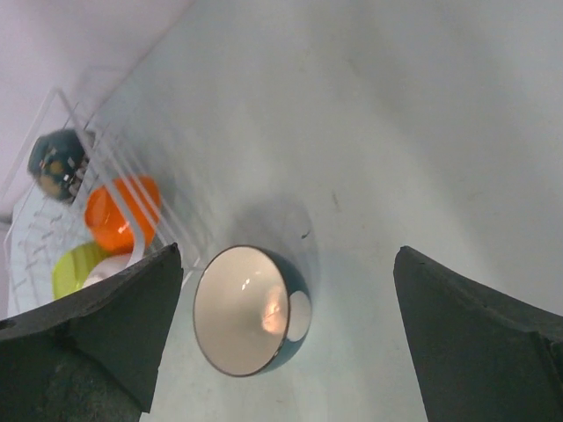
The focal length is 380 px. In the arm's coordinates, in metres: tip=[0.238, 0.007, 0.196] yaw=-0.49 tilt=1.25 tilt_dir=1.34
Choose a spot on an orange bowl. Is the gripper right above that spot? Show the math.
Orange bowl: pixel (107, 223)
Where the gripper would land: (435, 284)
Offset right in the image ≈ -0.358 m
Offset up in the image ≈ 0.085 m
Image right, in the arm's axes = (cos(yaw), sin(yaw)) = (cos(-0.49), sin(-0.49)) = (0.882, -0.471)
Image up, in the arm's axes = (-sin(yaw), cos(yaw)) = (0.471, 0.882)
Move = offset right · image right + offset up · image up = -0.358 · (0.882, -0.471) + 0.085 · (0.471, 0.882) = (-0.276, 0.244) m
Target = tip + move = (0.238, 0.007) + (-0.276, 0.244) = (-0.038, 0.251) m
Distance to move = √((-0.276)² + 0.244²) = 0.368 m
Lined up (within 0.02 m)? 0.368 ≥ 0.02, so no
